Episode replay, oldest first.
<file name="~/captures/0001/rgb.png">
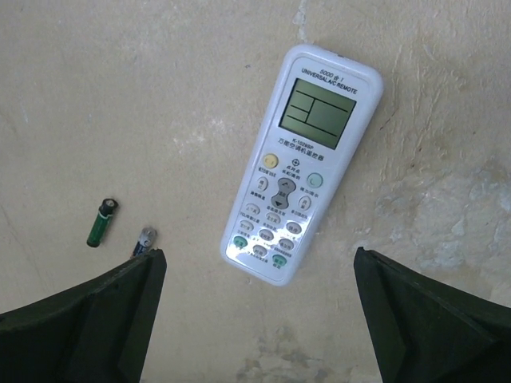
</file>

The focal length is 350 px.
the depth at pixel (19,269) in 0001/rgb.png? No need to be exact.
12 inches

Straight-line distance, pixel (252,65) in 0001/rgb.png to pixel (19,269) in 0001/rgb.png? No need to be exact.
11 inches

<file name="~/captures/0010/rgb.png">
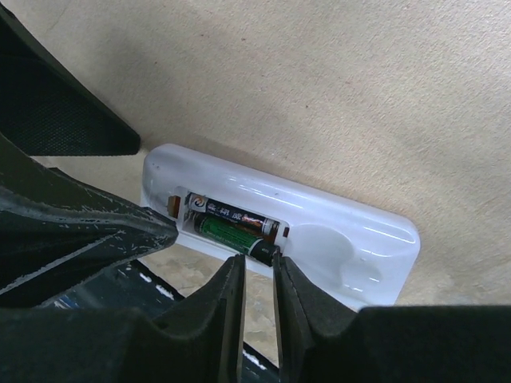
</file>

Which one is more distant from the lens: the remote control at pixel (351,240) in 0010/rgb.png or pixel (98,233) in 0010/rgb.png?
the remote control at pixel (351,240) in 0010/rgb.png

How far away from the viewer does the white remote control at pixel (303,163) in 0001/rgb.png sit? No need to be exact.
7 inches

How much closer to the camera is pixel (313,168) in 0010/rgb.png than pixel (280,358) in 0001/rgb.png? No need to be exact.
4 inches

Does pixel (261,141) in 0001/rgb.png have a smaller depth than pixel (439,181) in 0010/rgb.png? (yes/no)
no

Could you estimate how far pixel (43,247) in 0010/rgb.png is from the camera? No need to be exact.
4 inches

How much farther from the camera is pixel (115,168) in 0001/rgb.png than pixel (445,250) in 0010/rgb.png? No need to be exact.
3 inches

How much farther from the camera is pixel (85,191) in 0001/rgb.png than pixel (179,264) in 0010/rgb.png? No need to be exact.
2 inches

